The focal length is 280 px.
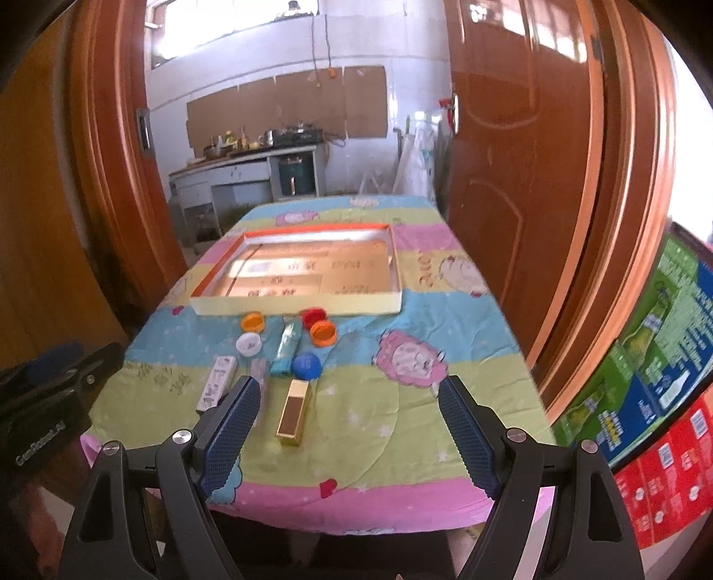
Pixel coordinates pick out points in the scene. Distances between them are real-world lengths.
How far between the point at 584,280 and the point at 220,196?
224.2 centimetres

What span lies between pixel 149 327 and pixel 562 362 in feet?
2.822

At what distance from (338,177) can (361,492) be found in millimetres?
2261

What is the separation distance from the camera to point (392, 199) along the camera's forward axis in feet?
2.438

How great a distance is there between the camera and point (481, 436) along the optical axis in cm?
7.2

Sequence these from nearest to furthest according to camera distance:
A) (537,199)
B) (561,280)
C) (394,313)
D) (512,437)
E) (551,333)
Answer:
(512,437) < (394,313) < (561,280) < (537,199) < (551,333)

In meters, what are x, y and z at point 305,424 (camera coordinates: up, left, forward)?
(-0.107, 0.042, 0.228)

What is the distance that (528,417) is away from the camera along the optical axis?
21.0 centimetres

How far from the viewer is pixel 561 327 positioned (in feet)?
1.733

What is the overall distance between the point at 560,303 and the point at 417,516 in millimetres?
597

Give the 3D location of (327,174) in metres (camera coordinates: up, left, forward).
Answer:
(1.074, 0.197, 2.071)

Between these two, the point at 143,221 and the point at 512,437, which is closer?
the point at 512,437

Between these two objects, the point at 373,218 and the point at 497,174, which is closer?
the point at 373,218

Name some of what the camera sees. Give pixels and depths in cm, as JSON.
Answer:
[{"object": "gold box", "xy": [294, 411], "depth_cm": 22.4}, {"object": "shallow tray", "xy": [298, 306], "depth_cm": 34.2}]

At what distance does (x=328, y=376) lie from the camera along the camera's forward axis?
27.3cm

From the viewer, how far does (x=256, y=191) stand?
1988 mm

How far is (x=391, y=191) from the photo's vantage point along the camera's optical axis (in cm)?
172.1

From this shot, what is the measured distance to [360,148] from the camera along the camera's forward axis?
197.3 cm
